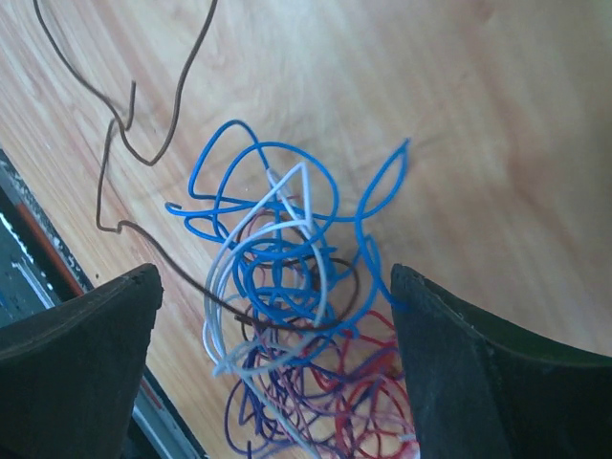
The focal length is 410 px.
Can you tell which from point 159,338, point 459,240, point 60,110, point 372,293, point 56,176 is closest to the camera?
point 459,240

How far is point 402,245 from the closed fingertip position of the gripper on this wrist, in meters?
0.06

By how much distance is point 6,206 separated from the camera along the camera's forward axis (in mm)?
271

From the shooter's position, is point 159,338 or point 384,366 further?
point 159,338

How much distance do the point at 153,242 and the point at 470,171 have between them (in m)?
0.17

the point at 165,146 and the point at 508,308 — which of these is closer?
the point at 508,308

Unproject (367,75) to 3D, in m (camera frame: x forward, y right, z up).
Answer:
(0.155, 0.023, 0.058)

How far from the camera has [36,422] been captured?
0.08 m

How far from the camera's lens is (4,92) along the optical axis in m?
0.23

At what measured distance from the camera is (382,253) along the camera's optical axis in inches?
7.14

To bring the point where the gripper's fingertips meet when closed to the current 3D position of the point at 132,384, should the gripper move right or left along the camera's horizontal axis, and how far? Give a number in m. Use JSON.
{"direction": "left", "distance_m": 0.039}

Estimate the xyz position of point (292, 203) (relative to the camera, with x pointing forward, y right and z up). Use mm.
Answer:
(183, -6, 12)

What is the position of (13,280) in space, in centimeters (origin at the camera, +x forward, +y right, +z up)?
(29.2, -21.6, -3.8)

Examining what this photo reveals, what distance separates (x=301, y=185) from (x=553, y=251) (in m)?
0.10

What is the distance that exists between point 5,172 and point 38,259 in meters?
0.06

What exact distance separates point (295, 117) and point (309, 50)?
0.087 feet

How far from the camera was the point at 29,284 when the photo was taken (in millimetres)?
287

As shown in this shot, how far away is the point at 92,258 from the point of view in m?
0.26

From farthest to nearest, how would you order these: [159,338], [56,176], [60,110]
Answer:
[159,338] > [56,176] > [60,110]

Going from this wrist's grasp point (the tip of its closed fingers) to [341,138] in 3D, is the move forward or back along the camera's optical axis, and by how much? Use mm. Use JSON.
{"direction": "forward", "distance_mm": 19}

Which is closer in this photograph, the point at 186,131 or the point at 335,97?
the point at 335,97

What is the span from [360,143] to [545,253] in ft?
0.27

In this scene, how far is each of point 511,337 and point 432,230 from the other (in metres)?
0.09

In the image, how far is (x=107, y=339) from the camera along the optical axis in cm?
10.5

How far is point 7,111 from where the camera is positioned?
0.23 meters

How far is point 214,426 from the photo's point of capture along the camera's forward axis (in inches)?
10.80

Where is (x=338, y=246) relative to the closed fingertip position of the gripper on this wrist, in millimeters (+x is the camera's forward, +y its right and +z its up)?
(38, 28, 10)
